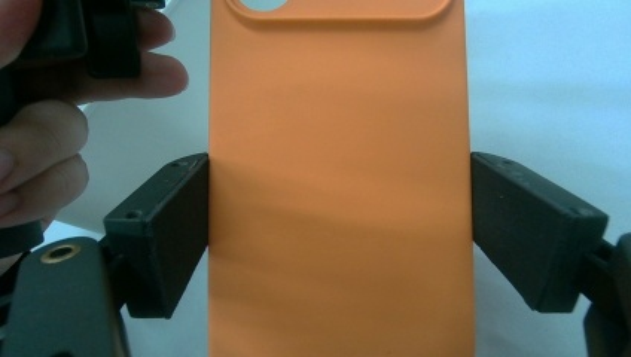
Input: Which would the camera see as farther away: point (x=191, y=67) or point (x=81, y=73)?
Output: In terms of distance to the camera, between point (x=191, y=67) and point (x=81, y=73) the larger belongs to point (x=191, y=67).
Input: Depth check: which is nearer the camera, point (x=48, y=192) or point (x=554, y=287)?
Output: Comparing point (x=48, y=192) with point (x=554, y=287), the nearer to the camera is point (x=554, y=287).
Input: Going by depth from the camera, is point (x=447, y=52) the nearer one relative to point (x=628, y=216)?
Output: yes
Input: Depth of point (x=304, y=159) from the viewer?
Output: The depth of point (x=304, y=159) is 8.4 cm.
Input: How much is the distance from point (x=628, y=216) to point (x=191, y=67)?
Output: Between point (x=628, y=216) and point (x=191, y=67), the distance is 25.9 cm.
Input: Say how far point (x=304, y=159) is from point (x=81, y=73).
Output: A string stretched from point (x=304, y=159) to point (x=81, y=73) would measure 9.9 cm.
